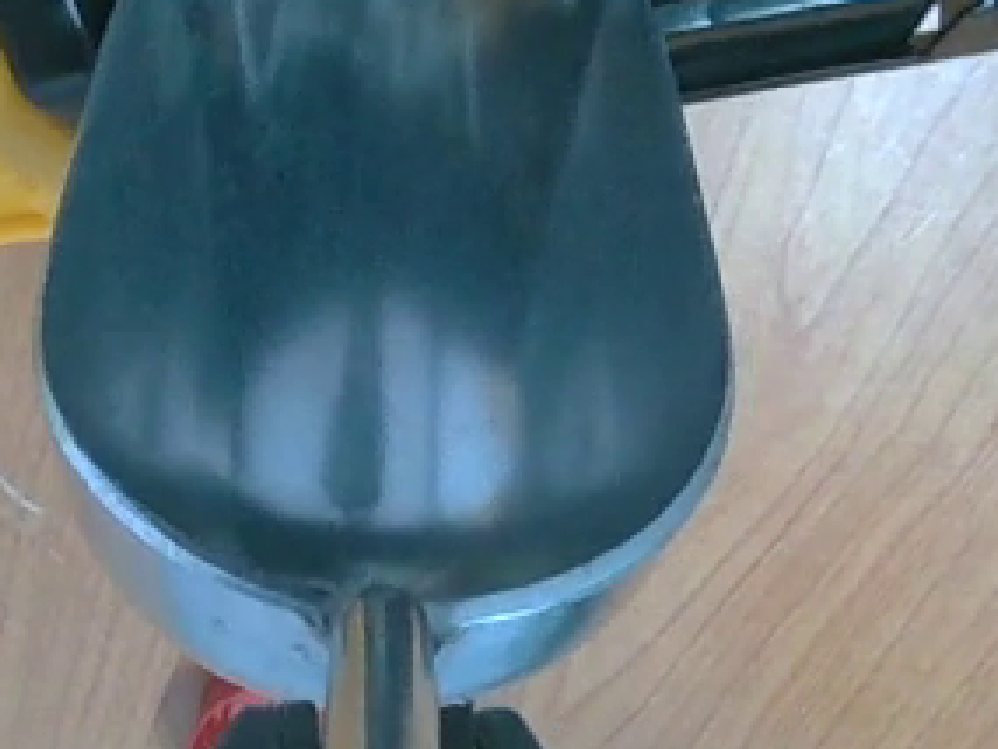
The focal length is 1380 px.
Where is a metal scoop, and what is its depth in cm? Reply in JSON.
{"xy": [390, 320], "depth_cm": 10.7}
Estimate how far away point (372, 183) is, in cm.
11.4
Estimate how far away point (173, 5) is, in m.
0.12
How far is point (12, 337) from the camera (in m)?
0.25
